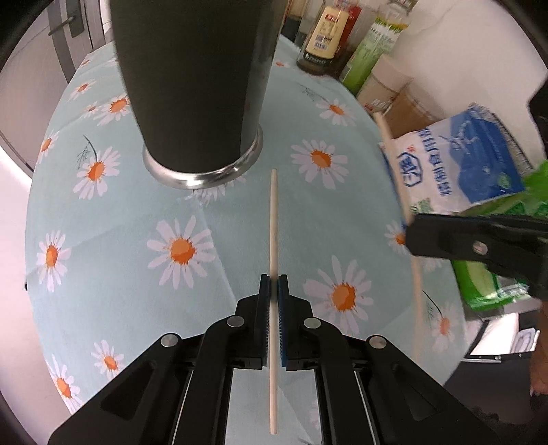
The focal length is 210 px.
State how much farther from the camera the surface at x=288, y=198 is than the surface at x=176, y=124. Tell me briefly. 72mm behind.
State how much farther from the camera the surface at x=109, y=144 is than the surface at x=252, y=308. Tell me briefly. 72mm behind.
State how much farther from the camera the surface at x=309, y=389 is than the surface at x=314, y=340. Tell me briefly. 60mm behind.
What's the depth to the surface at x=346, y=216? Answer in a sentence. The depth is 186mm.
how far is it the surface at x=346, y=216 to the surface at x=288, y=198
Tell me briefly. Best guess: 56mm.
